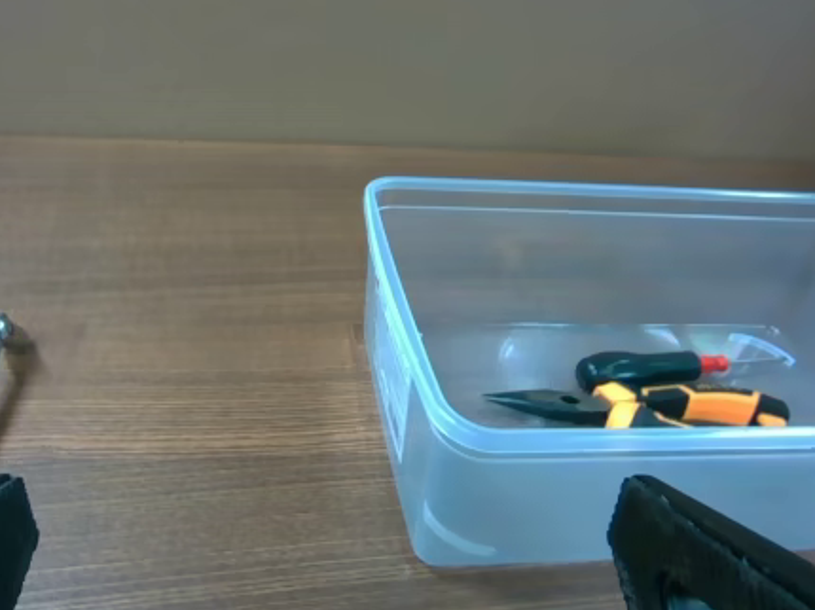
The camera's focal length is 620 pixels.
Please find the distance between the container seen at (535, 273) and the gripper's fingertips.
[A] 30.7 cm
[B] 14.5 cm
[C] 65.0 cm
[A]

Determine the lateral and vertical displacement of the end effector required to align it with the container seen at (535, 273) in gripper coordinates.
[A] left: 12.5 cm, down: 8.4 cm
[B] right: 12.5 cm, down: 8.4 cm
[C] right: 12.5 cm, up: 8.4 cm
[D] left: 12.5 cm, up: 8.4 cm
[B]

